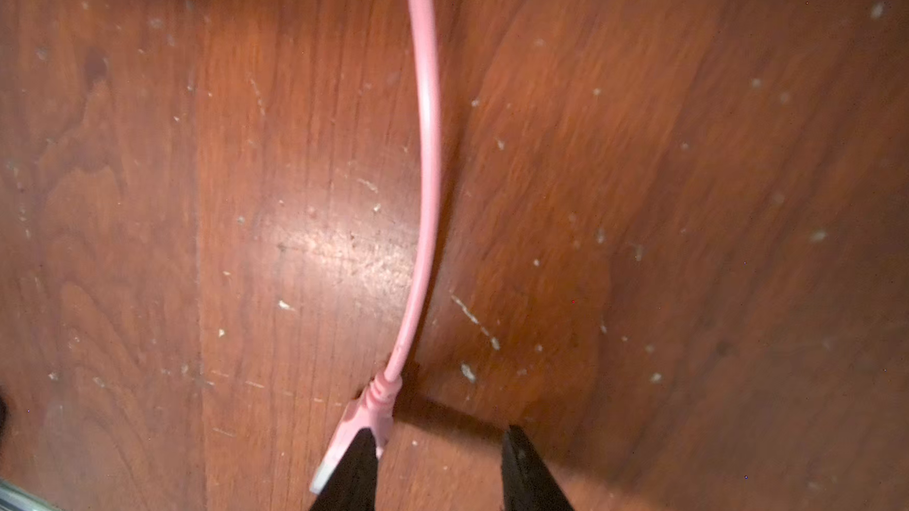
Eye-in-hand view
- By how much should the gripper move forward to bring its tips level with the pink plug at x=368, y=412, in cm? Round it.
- 1 centimeter
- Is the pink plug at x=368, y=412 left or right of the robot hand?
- left
